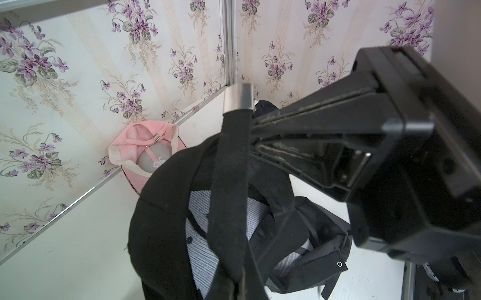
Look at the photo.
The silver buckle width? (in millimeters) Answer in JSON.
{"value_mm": 17}
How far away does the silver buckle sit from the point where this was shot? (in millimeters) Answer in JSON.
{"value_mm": 98}
